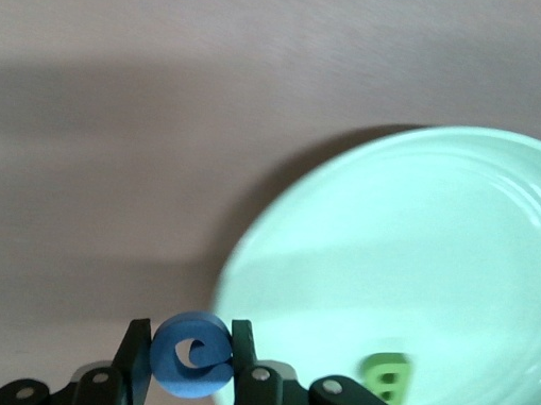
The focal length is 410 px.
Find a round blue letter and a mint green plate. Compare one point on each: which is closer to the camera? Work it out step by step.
Round blue letter: at (190, 355), depth ≈ 14.5 cm
Mint green plate: at (427, 254), depth ≈ 20.3 cm
Comparison: 14.5 < 20.3
Closer: round blue letter
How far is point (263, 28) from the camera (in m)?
0.172
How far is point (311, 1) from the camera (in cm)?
17.0
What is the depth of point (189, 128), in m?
0.182
